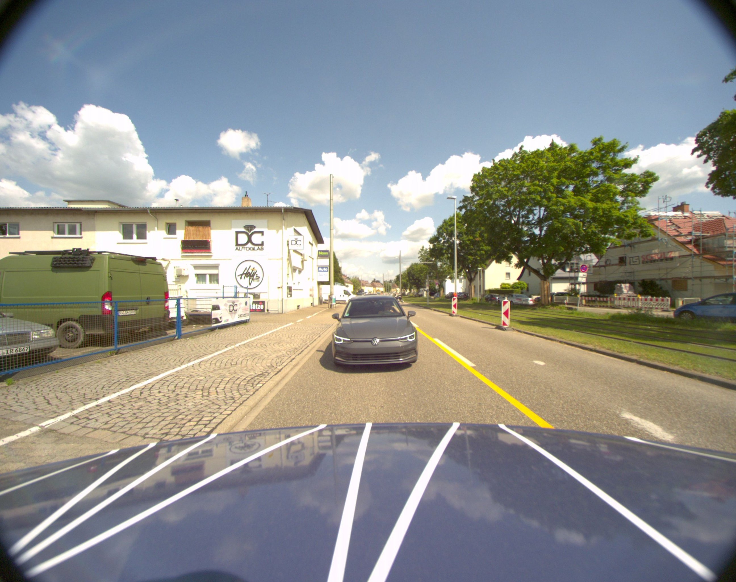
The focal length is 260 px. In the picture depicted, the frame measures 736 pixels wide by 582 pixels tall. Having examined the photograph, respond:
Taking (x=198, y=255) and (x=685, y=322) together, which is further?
(x=198, y=255)

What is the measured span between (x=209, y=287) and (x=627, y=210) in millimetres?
31984

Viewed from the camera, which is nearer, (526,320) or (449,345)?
(449,345)

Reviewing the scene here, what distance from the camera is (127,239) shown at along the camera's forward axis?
18.4 m

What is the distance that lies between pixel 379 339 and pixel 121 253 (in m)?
22.0

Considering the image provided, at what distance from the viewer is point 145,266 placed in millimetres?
7899

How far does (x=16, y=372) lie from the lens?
5.27 meters

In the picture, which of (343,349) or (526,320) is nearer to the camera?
(343,349)

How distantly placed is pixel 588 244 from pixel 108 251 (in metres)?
37.7

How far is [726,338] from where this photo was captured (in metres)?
8.94

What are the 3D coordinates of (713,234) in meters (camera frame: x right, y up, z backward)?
(30.95, 5.36, -23.27)

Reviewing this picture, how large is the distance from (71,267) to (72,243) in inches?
688

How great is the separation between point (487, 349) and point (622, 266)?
34.8 m

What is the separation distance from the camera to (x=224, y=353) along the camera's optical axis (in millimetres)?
6927

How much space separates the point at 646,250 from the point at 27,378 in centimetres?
4239

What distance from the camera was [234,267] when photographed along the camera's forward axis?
58.5 ft

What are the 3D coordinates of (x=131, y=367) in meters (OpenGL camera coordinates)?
(-5.16, -1.58, -5.60)

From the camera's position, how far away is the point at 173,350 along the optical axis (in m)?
7.25

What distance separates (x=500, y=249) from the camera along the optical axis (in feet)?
83.1

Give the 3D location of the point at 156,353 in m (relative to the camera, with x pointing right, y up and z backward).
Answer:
(-5.68, -1.59, -6.91)

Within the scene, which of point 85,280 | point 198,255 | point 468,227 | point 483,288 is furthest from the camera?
point 483,288

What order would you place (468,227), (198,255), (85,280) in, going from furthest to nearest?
1. (468,227)
2. (198,255)
3. (85,280)

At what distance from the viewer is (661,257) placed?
82.1 feet
